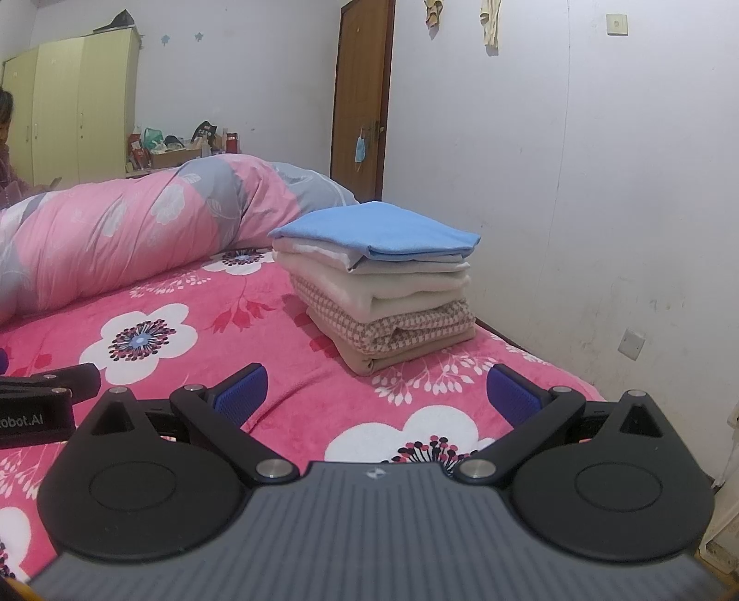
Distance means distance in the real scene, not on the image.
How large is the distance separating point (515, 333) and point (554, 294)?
28.8 cm

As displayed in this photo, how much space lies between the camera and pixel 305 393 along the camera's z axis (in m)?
0.478

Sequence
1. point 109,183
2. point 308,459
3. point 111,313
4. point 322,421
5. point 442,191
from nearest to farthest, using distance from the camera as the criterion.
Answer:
1. point 308,459
2. point 322,421
3. point 111,313
4. point 109,183
5. point 442,191

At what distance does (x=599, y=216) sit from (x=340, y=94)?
2272mm

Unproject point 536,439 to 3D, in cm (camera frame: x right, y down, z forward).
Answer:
(3.5, 3.3, 6.4)

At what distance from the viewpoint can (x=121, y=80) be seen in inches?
56.81

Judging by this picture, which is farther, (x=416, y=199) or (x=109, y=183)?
(x=416, y=199)

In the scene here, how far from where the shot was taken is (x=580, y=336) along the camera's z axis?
1162 millimetres

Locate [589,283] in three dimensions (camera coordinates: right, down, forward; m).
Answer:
(0.788, -0.013, 1.099)

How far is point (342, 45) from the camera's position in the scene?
7.700 feet

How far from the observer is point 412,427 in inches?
16.53

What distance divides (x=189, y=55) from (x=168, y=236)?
7.261 feet

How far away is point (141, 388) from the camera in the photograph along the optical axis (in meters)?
0.435

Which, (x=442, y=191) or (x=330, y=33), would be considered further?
(x=330, y=33)

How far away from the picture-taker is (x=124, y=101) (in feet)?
4.981

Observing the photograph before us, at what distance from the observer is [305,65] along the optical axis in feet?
7.875

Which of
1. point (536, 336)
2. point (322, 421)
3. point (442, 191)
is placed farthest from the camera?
point (442, 191)

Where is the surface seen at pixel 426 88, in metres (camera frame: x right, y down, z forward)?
(0.278, -1.097, 1.676)

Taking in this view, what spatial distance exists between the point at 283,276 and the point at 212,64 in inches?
90.99

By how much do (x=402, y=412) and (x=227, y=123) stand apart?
2.640m

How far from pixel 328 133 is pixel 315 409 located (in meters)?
2.763

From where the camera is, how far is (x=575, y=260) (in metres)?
1.139

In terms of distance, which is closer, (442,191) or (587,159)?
(587,159)
